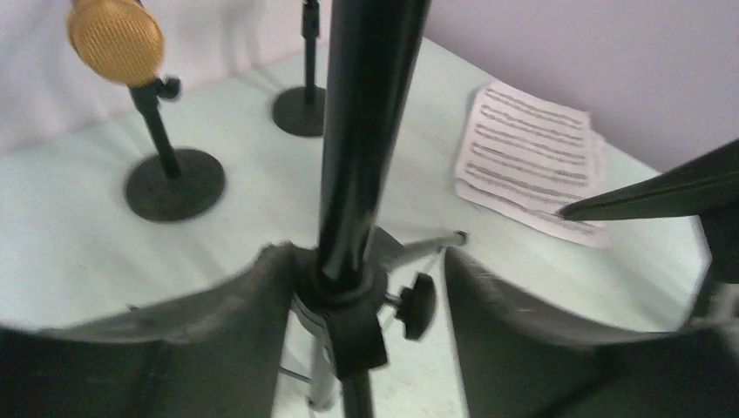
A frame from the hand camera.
With pixel x increasing to the right, is the tan microphone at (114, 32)'s x-coordinate minus the image centre's x negative or positive?
negative
Looking at a transparency of this image from the side where it reads correctly, is the tan microphone to the left or right?
left
